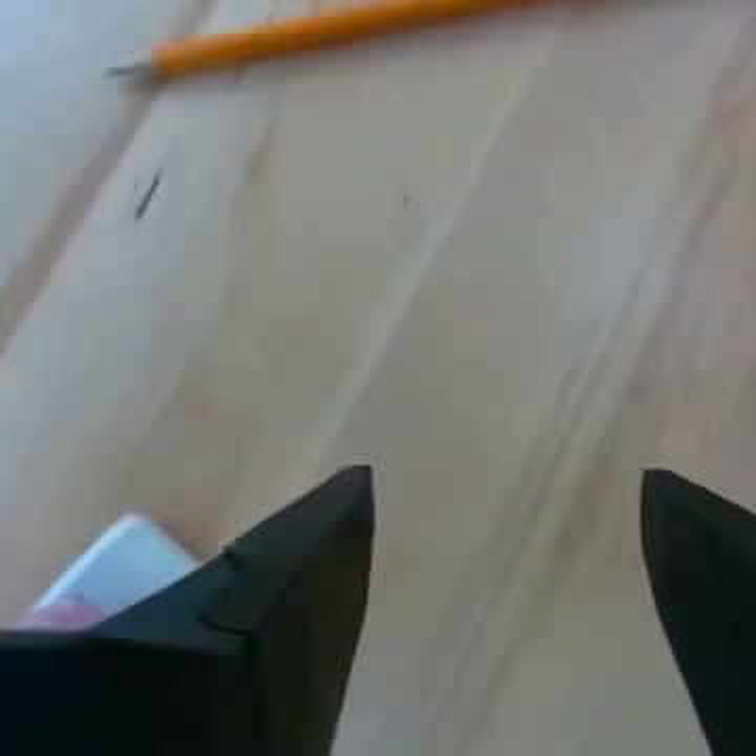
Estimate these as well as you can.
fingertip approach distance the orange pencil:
10.0 cm.
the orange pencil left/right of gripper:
Left.
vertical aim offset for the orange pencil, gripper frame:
Up by 7.7 cm.
